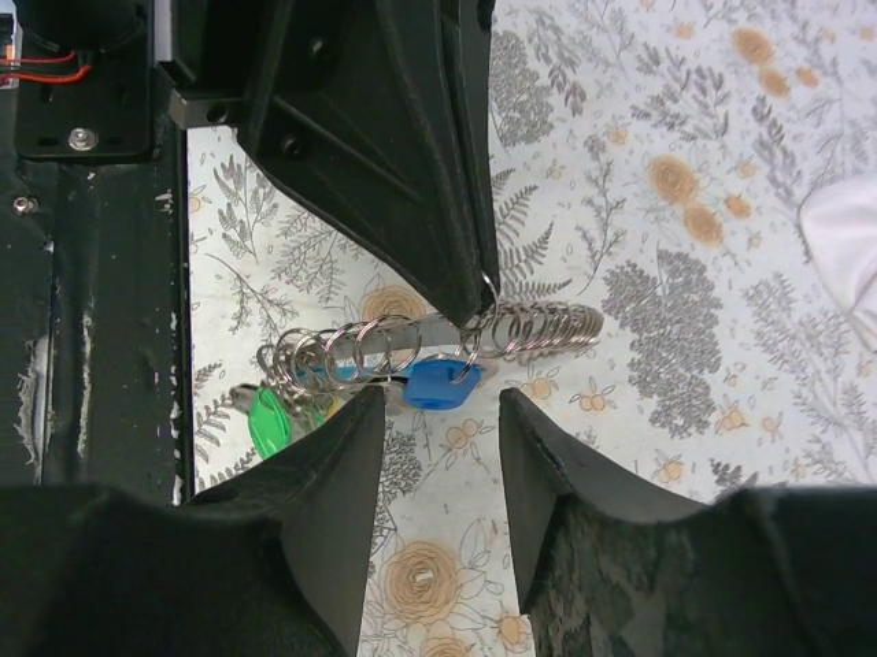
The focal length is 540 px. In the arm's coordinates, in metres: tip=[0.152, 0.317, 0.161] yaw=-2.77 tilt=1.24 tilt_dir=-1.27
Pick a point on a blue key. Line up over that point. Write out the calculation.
Blue key: pixel (430, 389)
Going straight down, the gripper lands at: (393, 466)
Gap right in the image ≈ 0.000 m
Gap up in the image ≈ 0.008 m
Image right, in the arm's axes = (cos(yaw), sin(yaw)) = (cos(-2.77), sin(-2.77)) = (-0.932, -0.363)
Image up, in the arm's axes = (-sin(yaw), cos(yaw)) = (0.363, -0.932)
Move = gap right · image right + gap up · image up = 0.000 · (-0.932, -0.363) + 0.008 · (0.363, -0.932) = (0.003, -0.007) m
Target = tip + move = (0.152, 0.317) + (0.003, -0.007) = (0.155, 0.310) m
Distance to move = √(0.003² + (-0.007)²) = 0.008 m
Lined up to begin with (within 0.02 m)? 0.008 < 0.02, so yes
